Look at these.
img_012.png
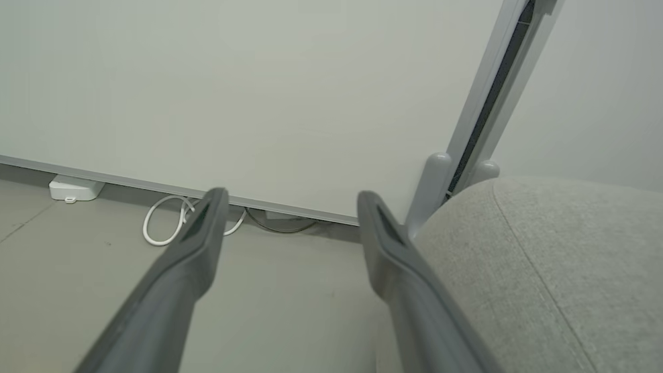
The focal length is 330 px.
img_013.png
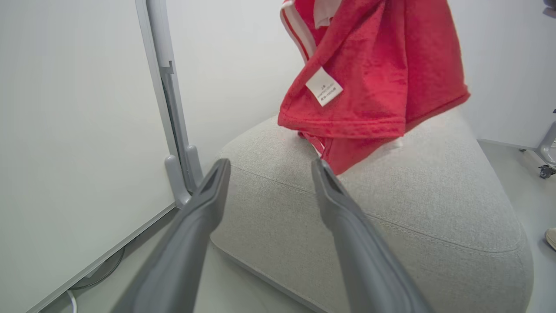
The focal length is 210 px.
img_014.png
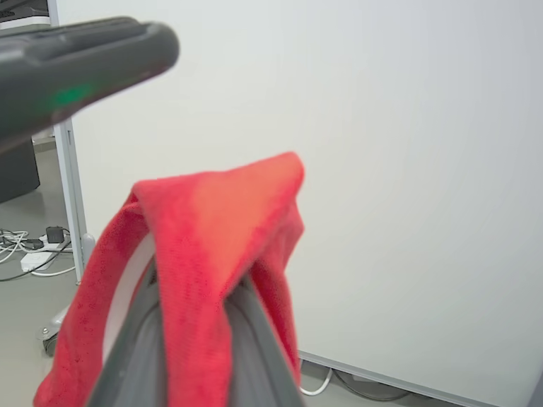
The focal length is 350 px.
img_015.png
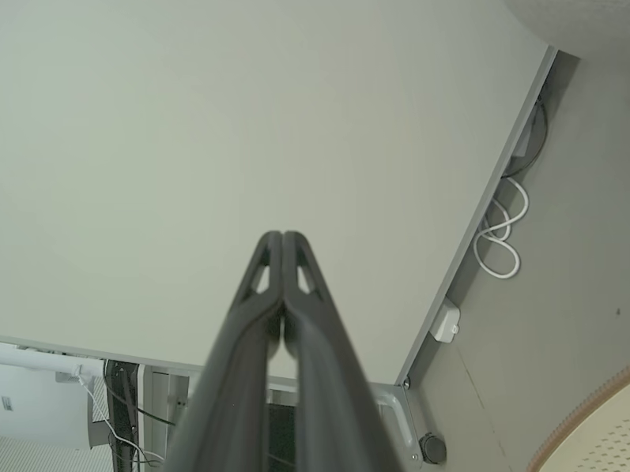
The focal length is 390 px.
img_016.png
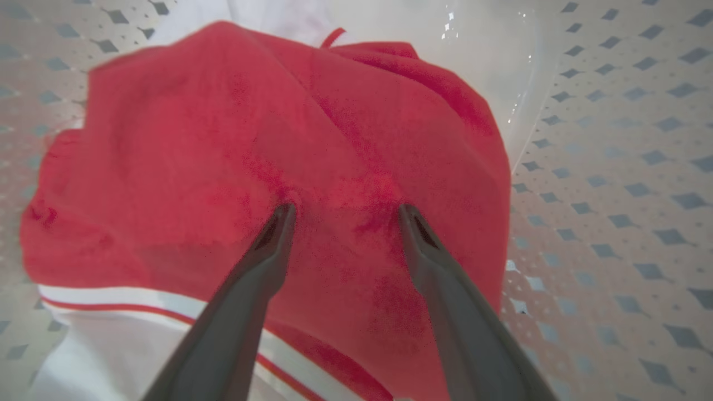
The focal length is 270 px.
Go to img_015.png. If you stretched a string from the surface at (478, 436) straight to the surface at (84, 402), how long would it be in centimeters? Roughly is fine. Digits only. 116
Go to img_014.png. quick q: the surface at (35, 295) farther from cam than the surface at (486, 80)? yes
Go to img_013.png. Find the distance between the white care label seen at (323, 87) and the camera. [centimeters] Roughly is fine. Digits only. 20
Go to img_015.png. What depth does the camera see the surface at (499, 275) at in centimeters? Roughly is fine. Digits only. 82
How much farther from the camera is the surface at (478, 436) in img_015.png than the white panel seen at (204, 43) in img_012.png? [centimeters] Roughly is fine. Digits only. 33
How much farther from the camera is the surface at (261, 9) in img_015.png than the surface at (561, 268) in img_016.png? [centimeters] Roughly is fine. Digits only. 50
